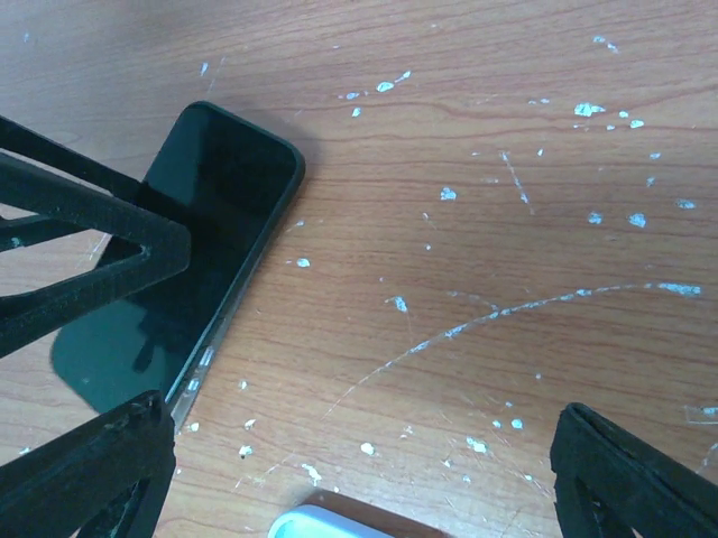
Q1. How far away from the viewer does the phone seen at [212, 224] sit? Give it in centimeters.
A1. 19.4 centimeters or so.

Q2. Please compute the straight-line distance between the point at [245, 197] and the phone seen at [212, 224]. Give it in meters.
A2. Just about 0.019 meters.

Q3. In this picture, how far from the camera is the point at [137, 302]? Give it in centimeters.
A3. Approximately 20.0 centimeters.

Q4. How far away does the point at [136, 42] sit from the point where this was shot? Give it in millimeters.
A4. That's 276 millimeters.

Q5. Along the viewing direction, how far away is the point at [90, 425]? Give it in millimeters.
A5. 76 millimeters from the camera.

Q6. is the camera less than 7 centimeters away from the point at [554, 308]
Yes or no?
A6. No.

